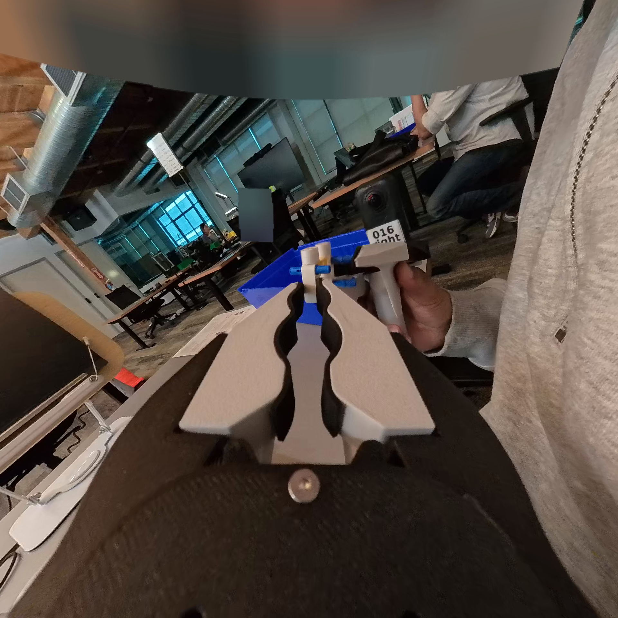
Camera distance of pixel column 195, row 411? 2.7 in
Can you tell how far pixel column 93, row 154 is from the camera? 181.0 in
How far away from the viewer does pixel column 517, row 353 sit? 8.0 in
